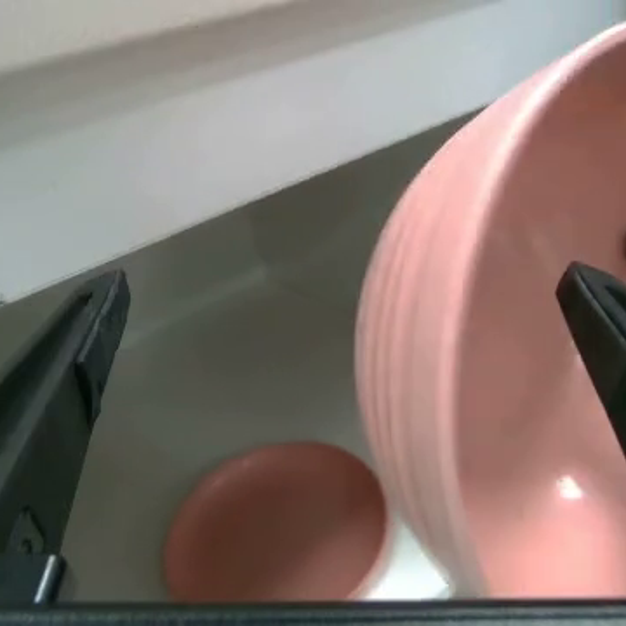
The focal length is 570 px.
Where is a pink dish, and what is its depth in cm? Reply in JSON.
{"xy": [275, 522], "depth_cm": 43.2}
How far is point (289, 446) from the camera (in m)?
0.49
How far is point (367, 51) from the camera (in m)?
0.21
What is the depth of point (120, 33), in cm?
15.4
